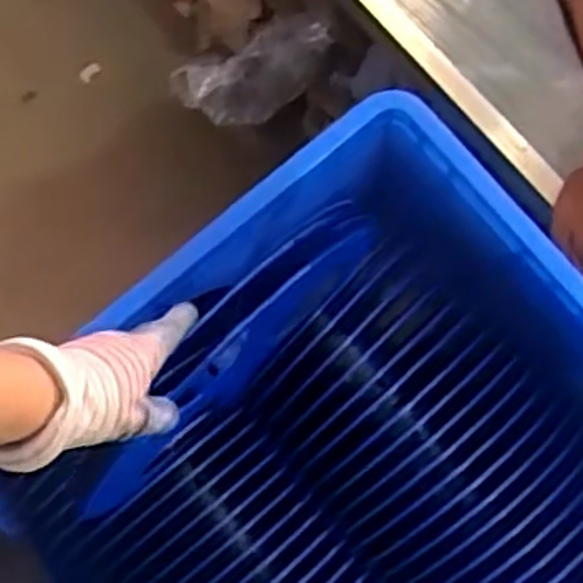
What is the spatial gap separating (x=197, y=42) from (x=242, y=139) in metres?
0.151

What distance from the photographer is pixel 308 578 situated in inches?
33.80

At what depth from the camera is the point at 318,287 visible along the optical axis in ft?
2.832

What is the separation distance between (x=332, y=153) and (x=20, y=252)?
0.676 meters

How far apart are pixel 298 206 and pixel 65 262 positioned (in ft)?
1.946

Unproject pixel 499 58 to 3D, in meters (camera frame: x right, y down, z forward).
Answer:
(0.195, -0.219, 0.870)

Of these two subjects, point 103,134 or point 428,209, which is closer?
point 428,209

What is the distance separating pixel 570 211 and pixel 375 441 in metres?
0.272

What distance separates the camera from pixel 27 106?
128.8 cm

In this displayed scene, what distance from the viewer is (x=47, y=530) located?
0.904m

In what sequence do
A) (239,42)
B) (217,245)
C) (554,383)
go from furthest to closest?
(239,42) > (554,383) > (217,245)

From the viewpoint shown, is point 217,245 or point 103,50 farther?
point 103,50

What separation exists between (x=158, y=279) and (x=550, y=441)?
39.0 centimetres

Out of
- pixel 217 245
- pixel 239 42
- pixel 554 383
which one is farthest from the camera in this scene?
pixel 239 42

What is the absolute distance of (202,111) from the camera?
4.120ft

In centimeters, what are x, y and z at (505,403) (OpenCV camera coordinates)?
(19.7, 10.2, 87.6)

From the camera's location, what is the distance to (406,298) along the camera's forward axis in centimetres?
87.4

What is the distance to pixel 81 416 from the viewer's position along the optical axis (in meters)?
0.497

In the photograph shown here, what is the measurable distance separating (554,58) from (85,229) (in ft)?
2.321

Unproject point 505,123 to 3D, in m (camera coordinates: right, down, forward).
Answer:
(0.196, -0.155, 0.853)

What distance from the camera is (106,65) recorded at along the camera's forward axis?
4.254 feet

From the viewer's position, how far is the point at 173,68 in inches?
50.69

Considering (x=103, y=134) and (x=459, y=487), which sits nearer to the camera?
(x=459, y=487)
